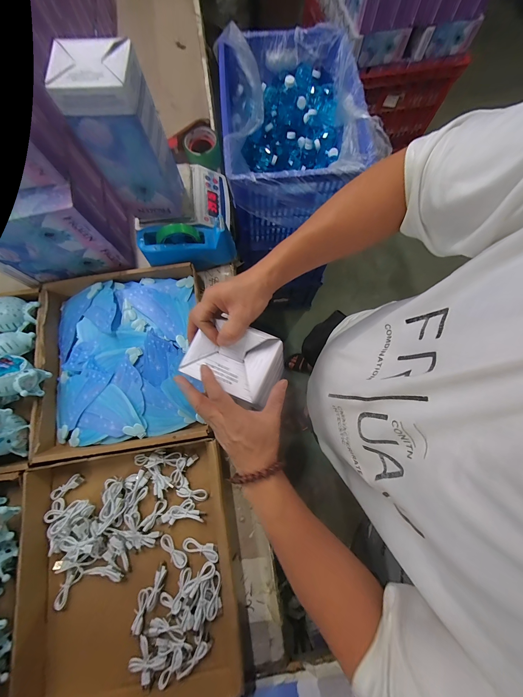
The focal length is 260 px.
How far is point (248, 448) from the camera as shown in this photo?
298 mm

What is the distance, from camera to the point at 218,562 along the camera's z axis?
0.488 meters

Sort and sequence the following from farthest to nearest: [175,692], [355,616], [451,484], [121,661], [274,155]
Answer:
[274,155]
[121,661]
[175,692]
[355,616]
[451,484]

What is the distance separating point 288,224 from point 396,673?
83.9cm

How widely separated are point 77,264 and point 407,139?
1.974 m

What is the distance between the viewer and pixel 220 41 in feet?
2.318

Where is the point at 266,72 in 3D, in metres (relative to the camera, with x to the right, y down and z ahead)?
(0.015, -0.855, 0.799)

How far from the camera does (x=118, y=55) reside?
357 mm

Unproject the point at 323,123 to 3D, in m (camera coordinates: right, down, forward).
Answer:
(0.195, -0.711, 0.814)

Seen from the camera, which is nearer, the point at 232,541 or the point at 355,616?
the point at 355,616

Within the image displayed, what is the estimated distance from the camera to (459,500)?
0.177 m

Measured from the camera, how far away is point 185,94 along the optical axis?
0.802 metres

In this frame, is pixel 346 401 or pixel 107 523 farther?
pixel 107 523

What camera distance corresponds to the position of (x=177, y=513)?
50.4 cm

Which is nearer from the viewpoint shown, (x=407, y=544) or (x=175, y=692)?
(x=407, y=544)

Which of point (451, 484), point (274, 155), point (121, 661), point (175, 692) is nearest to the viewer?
point (451, 484)

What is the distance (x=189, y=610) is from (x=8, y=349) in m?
0.613

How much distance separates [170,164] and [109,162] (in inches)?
4.60

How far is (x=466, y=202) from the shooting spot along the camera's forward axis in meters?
0.207

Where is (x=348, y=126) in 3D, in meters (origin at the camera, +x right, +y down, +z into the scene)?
(0.232, -0.590, 0.685)

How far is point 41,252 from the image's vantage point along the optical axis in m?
0.539

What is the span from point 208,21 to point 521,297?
7.523 feet

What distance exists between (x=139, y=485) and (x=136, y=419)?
0.133 metres
